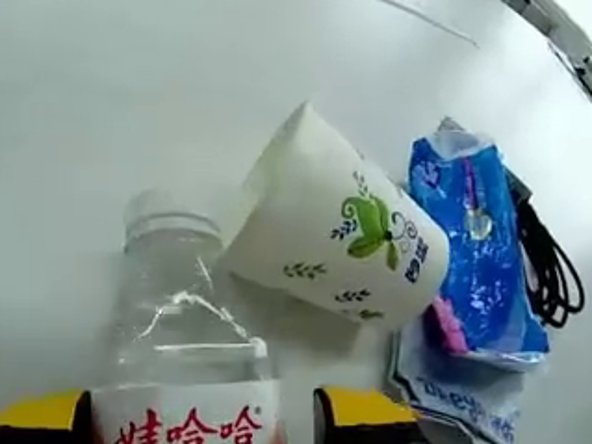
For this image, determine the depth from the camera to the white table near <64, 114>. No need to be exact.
0.16 m.
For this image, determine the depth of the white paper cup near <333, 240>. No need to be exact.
0.13 m.
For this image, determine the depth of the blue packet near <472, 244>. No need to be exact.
0.21 m.
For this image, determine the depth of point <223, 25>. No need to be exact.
0.26 m.
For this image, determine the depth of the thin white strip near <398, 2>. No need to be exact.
0.46 m.
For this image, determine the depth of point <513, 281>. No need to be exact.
0.19 m.
